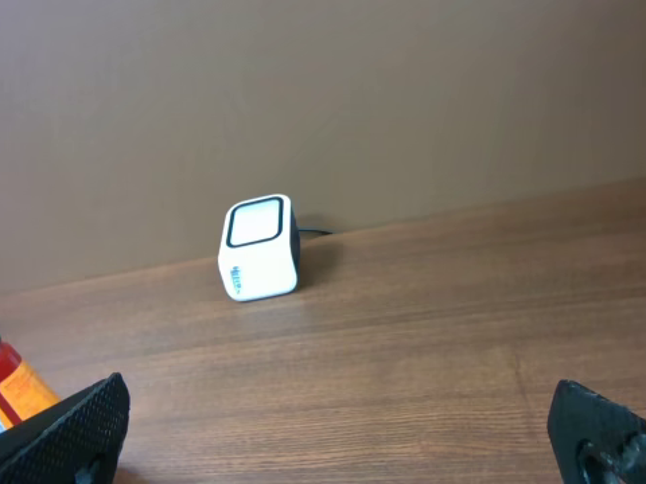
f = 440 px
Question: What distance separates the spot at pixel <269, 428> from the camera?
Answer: 341 millimeters

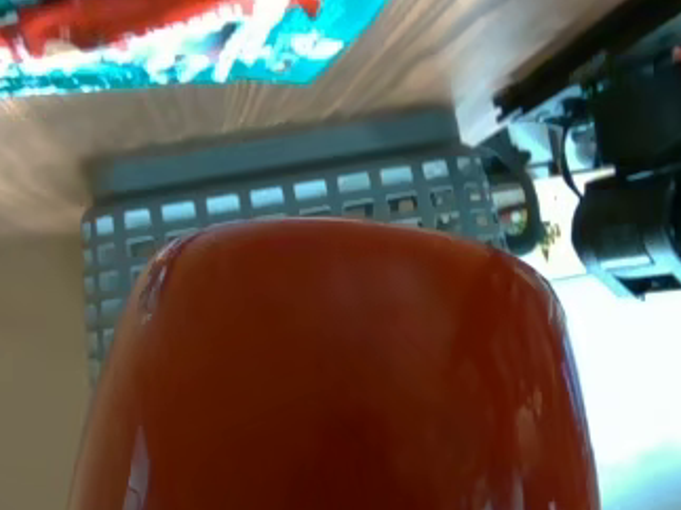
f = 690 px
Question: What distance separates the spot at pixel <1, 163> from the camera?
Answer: 501 millimeters

